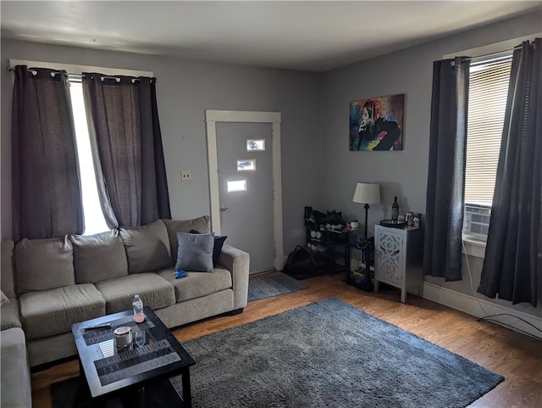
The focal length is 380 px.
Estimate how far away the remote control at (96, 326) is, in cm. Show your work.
Opposite edges: (84, 328), (111, 325)
Actual size across the line of sight ~ 17.4 cm
Apparent size = sqrt((111 - 84)**2 + (328 - 325)**2) = 27 px
Distance = focal length * actual size / apparent size = 380 * 17.4 / 27 = 244.9 cm
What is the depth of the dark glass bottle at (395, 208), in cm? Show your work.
Opposite edges: (395, 196), (395, 221)
Actual size across the line of sight ~ 26.4 cm
Apparent size = 221 - 196 = 25 px
Distance = focal length * actual size / apparent size = 380 * 26.4 / 25 = 401.3 cm
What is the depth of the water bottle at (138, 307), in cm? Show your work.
Opposite edges: (137, 294), (140, 323)
Actual size across the line of sight ~ 19.9 cm
Apparent size = sqrt((140 - 137)**2 + (323 - 294)**2) = 29 px
Distance = focal length * actual size / apparent size = 380 * 19.9 / 29 = 260.8 cm
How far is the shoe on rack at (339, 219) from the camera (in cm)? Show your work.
Opposite edges: (339, 211), (339, 230)
Actual size across the line of sight ~ 24.2 cm
Apparent size = 230 - 211 = 19 px
Distance = focal length * actual size / apparent size = 380 * 24.2 / 19 = 484.0 cm
